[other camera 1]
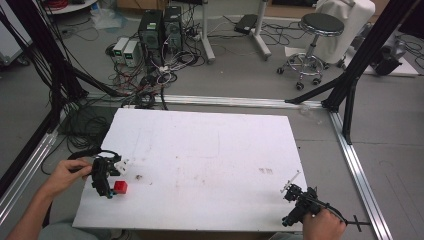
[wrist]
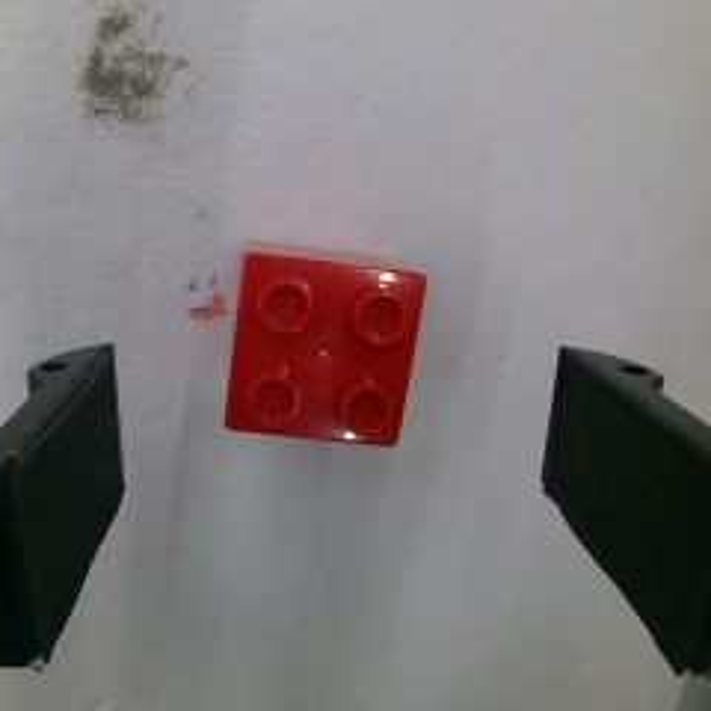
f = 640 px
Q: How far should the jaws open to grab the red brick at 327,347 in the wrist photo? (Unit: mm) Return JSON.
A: {"result_mm": 30}
